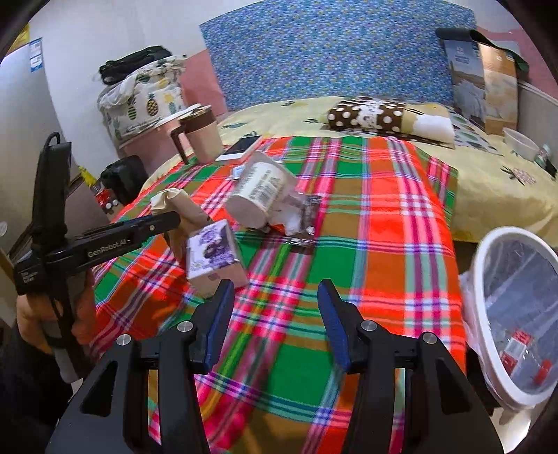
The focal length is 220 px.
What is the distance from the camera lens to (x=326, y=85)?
1119 millimetres

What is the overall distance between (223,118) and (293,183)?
1.41m

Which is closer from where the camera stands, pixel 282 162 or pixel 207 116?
pixel 282 162

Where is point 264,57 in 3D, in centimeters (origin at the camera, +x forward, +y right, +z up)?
(108.9, -5.8, 117.1)

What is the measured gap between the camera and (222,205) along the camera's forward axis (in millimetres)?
324

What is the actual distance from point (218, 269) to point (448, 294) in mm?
210

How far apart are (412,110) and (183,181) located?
29.58 inches

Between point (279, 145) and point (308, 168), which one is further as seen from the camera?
point (279, 145)

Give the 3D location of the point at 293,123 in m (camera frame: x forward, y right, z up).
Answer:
(0.878, 0.090, 0.489)

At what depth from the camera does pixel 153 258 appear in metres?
0.27

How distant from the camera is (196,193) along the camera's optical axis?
0.38 m

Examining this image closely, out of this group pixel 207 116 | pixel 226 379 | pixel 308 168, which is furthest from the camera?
pixel 207 116

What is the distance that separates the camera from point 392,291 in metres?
0.16

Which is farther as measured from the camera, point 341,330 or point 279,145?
point 279,145

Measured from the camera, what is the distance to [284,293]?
191 mm

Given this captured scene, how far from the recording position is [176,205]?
205mm

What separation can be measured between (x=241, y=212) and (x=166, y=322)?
140mm

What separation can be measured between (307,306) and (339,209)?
13.4cm

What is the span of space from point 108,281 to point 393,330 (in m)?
0.36

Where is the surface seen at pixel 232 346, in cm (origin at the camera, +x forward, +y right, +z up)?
(15.8, -3.4, -9.4)

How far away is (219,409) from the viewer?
11.6cm

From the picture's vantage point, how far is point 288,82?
1183mm

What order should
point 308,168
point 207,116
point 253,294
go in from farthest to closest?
point 207,116 → point 308,168 → point 253,294
